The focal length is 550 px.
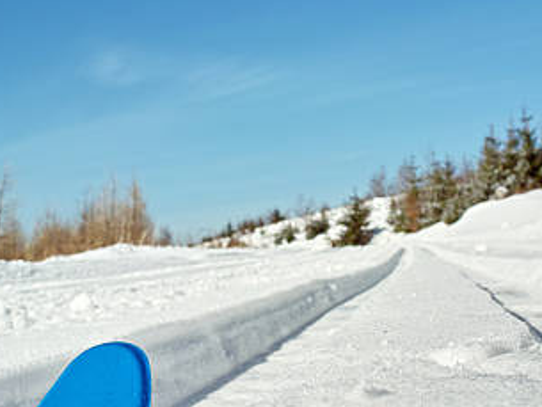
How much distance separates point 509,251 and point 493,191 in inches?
926

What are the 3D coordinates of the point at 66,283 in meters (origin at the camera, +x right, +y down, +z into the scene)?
(-1.59, 0.63, 4.45)

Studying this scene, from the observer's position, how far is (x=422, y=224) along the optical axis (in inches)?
1357

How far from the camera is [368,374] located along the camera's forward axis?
112 centimetres

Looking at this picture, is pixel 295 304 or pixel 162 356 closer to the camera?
pixel 162 356

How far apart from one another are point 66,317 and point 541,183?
2764cm

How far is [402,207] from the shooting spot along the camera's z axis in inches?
1507

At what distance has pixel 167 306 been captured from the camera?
234 cm

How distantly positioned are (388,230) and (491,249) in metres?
32.0

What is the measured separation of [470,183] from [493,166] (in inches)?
129

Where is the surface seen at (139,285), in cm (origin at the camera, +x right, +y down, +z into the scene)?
(-89, 56, 382)

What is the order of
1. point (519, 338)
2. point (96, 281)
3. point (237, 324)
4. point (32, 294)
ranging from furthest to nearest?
point (96, 281)
point (32, 294)
point (237, 324)
point (519, 338)

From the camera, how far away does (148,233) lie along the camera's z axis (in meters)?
11.4

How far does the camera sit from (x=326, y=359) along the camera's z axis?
144 cm

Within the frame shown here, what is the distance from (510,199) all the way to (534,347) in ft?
61.1

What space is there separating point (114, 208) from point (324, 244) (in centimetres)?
2006

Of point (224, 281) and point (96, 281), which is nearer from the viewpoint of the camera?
point (224, 281)

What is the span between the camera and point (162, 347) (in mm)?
1497

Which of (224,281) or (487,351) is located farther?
(224,281)

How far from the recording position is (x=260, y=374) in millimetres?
1526

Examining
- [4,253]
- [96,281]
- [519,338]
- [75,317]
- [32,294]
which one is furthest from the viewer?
[4,253]

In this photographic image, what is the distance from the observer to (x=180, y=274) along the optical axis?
5152 millimetres

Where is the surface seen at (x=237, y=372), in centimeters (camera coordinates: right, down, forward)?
(-10, 50, 164)
